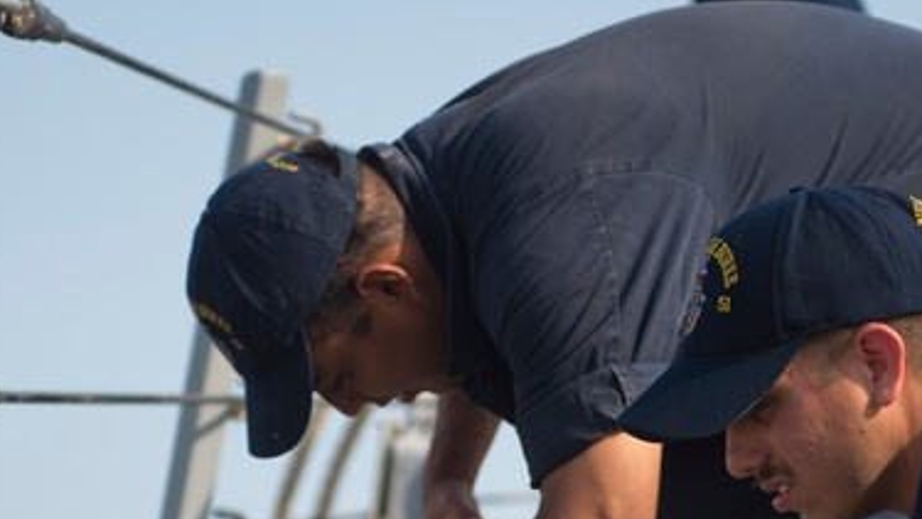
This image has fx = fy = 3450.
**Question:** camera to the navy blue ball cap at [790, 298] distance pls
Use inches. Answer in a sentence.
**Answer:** The navy blue ball cap at [790, 298] sits 99.0 inches from the camera.

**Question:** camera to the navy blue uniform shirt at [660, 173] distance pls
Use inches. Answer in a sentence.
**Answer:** The navy blue uniform shirt at [660, 173] sits 113.7 inches from the camera.

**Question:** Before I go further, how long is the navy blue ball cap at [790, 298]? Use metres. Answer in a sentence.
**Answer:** From one end to the other, the navy blue ball cap at [790, 298] is roughly 0.275 metres.

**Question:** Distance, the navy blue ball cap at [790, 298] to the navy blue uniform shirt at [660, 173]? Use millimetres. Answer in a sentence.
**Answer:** The distance from the navy blue ball cap at [790, 298] to the navy blue uniform shirt at [660, 173] is 405 millimetres.

